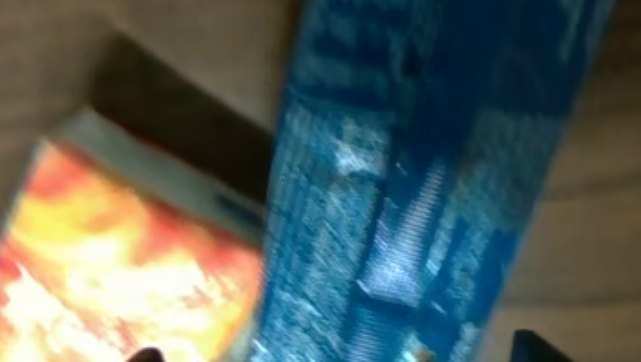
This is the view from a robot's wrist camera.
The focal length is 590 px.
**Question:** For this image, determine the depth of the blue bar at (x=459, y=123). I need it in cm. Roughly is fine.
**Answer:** 9

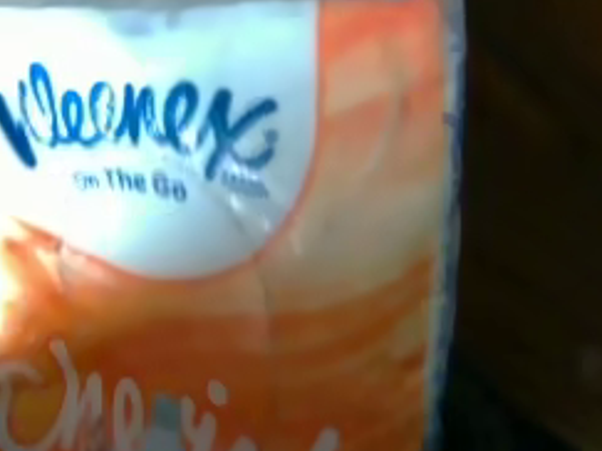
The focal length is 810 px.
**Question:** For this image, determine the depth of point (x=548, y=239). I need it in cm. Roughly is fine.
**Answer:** 9

